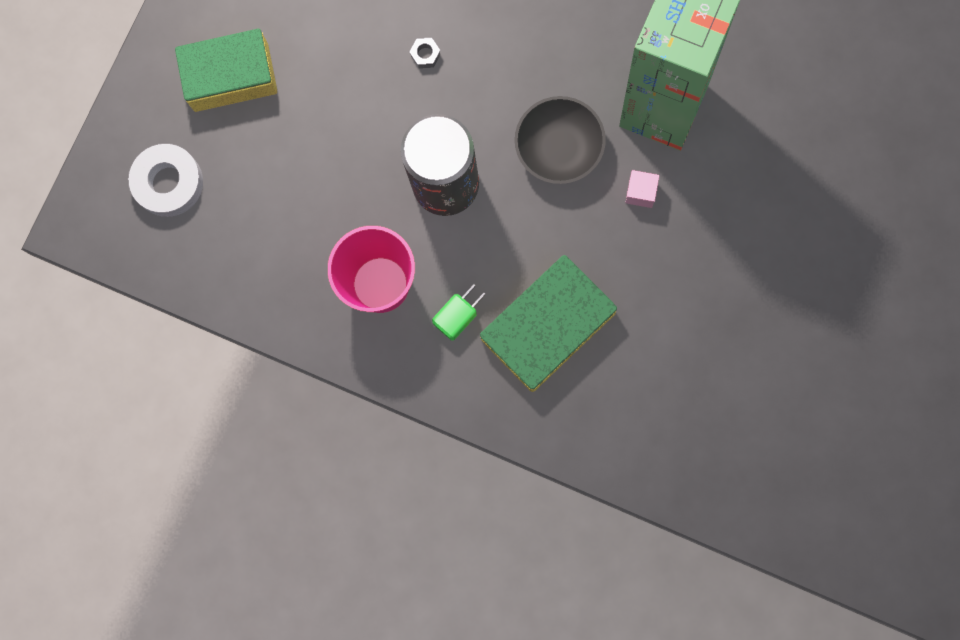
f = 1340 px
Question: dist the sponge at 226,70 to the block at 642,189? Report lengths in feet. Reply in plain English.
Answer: Around 1.4 ft, point to point.

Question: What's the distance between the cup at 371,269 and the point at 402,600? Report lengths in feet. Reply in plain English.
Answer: Close to 2.8 ft.

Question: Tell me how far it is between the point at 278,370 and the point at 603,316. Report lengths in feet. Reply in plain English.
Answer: Approximately 3.1 ft.

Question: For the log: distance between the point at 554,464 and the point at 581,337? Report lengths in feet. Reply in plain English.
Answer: approx 0.4 ft

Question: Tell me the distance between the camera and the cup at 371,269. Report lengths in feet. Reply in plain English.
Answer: It's 4.3 ft away.

